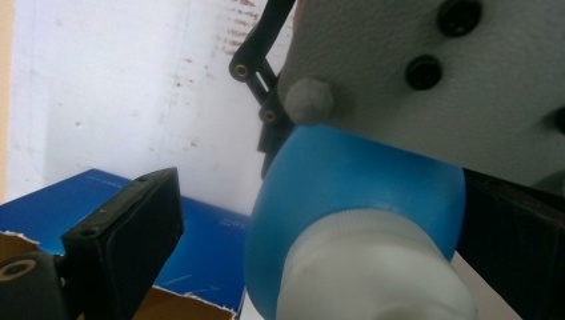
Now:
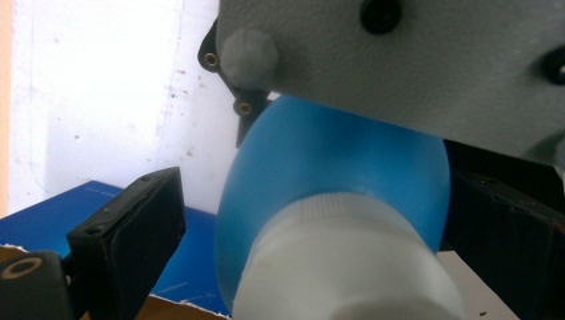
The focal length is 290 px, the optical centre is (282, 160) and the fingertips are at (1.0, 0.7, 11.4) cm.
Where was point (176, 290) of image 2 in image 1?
[180, 282]
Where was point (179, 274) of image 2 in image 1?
[182, 266]
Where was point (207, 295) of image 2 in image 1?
[211, 288]
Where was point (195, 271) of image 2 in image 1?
[198, 263]
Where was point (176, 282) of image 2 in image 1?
[180, 274]
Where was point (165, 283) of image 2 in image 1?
[169, 275]
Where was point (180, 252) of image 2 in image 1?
[180, 249]
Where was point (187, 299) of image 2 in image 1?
[191, 291]
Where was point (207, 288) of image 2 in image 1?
[211, 281]
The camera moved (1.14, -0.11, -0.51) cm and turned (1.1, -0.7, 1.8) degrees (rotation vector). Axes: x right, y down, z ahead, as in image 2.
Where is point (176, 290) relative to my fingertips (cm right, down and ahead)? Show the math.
Same point in image 1: (180, 282)
Lens distortion: small
Without the rotation = (180, 282) rotated by (-1.1, 0.7, -1.8) degrees = (187, 291)
Shift in x = 187 - 176 = 11 px
Pixels from centre = 187 - 282 = -95 px
Depth = (focal length * move right - pixels from centre * move ahead) / shift = (290 * 1.14 - (-95) * (-0.51)) / 11 = (330.6 - 48.45) / 11 = 282.15 / 11 = 25.6 cm
Right of the camera = (x - centre x) * depth / focal length = (176 - 282) * 25.6 / 290 = -9.4 cm
Down from the camera = (y - centre y) * depth / focal length = (290 - 160) * 25.6 / 290 = 11.5 cm
Offset = (right, down, depth) - fingertips = (-9.4, 11.5, 25.6) - (1.0, 0.7, 11.4) = (-10.4, 10.8, 14.2) cm
Between the fingers? no
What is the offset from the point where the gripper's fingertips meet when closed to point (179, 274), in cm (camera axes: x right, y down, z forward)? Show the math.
Same point in image 1: (182, 266)
Lens distortion: small
Without the rotation = (182, 266) rotated by (-1.1, 0.7, -1.8) degrees = (189, 275)
Shift in x = 189 - 179 = 10 px
Pixels from centre = 189 - 282 = -93 px
Depth = (focal length * move right - pixels from centre * move ahead) / shift = (290 * 1.14 - (-93) * (-0.51)) / 10 = (330.6 - 47.43) / 10 = 283.17 / 10 = 28.3 cm
Right of the camera = (x - centre x) * depth / focal length = (179 - 282) * 28.3 / 290 = -10.1 cm
Down from the camera = (y - centre y) * depth / focal length = (274 - 160) * 28.3 / 290 = 11.1 cm
Offset = (right, down, depth) - fingertips = (-10.1, 11.1, 28.3) - (1.0, 0.7, 11.4) = (-11.1, 10.4, 16.9) cm
Between the fingers? no
